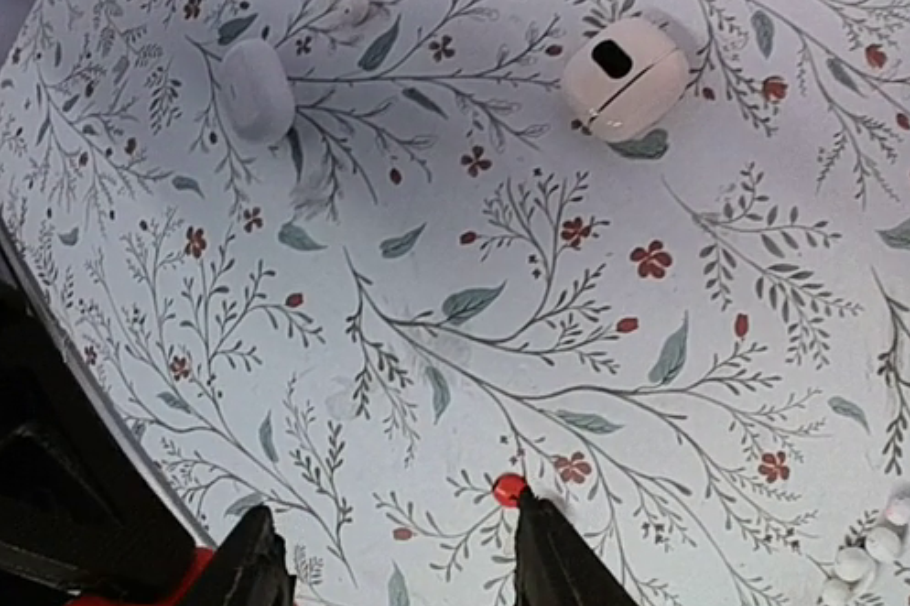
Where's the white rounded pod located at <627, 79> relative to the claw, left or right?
right

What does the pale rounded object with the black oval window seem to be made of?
Glossy plastic.

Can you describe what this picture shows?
A dark gripper reaches over a pale surface patterned with leafy branches and red flowers, with a small red ball near one finger, two pale rounded objects toward the top and some white beads at the lower right.

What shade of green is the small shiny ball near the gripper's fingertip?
It's red, not green.

